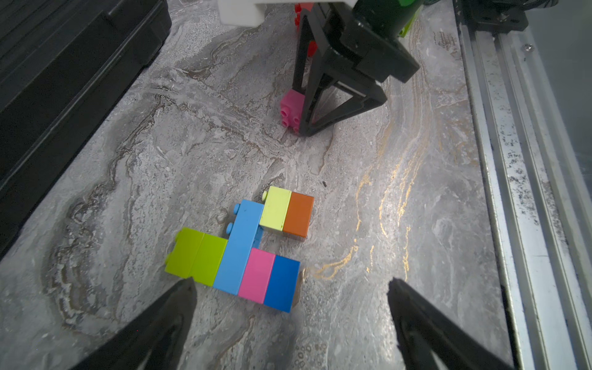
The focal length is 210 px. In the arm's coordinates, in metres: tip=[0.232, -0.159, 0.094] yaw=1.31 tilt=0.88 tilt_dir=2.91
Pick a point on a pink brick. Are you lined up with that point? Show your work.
Pink brick: pixel (260, 264)
Going straight down, the gripper lands at: (294, 284)
Gap right in the picture ≈ -0.025 m
Gap up in the picture ≈ 0.013 m
Picture right, in the arm's axes = (cos(yaw), sin(yaw)) = (cos(1.31), sin(1.31)) = (0.258, 0.966)
Picture up, in the arm's axes = (-sin(yaw), cos(yaw)) = (-0.966, 0.258)
Move = gap right * picture right + gap up * picture up = -0.025 * (0.258, 0.966) + 0.013 * (-0.966, 0.258) = (-0.019, -0.021) m
New position = tip + move = (0.232, -0.159) + (-0.019, -0.021) = (0.213, -0.180) m
Distance to move = sqrt((-0.019)^2 + (-0.021)^2) = 0.028 m
Lined up (within 0.02 m)? 0.028 >= 0.02, so no
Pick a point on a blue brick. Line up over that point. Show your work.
Blue brick: pixel (229, 278)
Going straight down, the gripper lands at: (294, 284)
Gap right in the picture ≈ -0.047 m
Gap up in the picture ≈ 0.004 m
Picture right, in the arm's axes = (cos(yaw), sin(yaw)) = (cos(1.31), sin(1.31)) = (0.258, 0.966)
Picture up, in the arm's axes = (-sin(yaw), cos(yaw)) = (-0.966, 0.258)
Move = gap right * picture right + gap up * picture up = -0.047 * (0.258, 0.966) + 0.004 * (-0.966, 0.258) = (-0.016, -0.044) m
New position = tip + move = (0.232, -0.159) + (-0.016, -0.044) = (0.216, -0.203) m
Distance to move = sqrt((-0.016)^2 + (-0.044)^2) = 0.047 m
Lined up before the move (within 0.02 m)? 0.047 >= 0.02, so no
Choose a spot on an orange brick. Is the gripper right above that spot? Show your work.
Orange brick: pixel (299, 213)
Going straight down, the gripper lands at: (294, 284)
Gap right in the picture ≈ 0.005 m
Gap up in the picture ≈ 0.048 m
Picture right, in the arm's axes = (cos(yaw), sin(yaw)) = (cos(1.31), sin(1.31)) = (0.258, 0.966)
Picture up, in the arm's axes = (-sin(yaw), cos(yaw)) = (-0.966, 0.258)
Move = gap right * picture right + gap up * picture up = 0.005 * (0.258, 0.966) + 0.048 * (-0.966, 0.258) = (-0.045, 0.017) m
New position = tip + move = (0.232, -0.159) + (-0.045, 0.017) = (0.187, -0.142) m
Distance to move = sqrt((-0.045)^2 + 0.017^2) = 0.048 m
Lined up (within 0.02 m)? 0.048 >= 0.02, so no
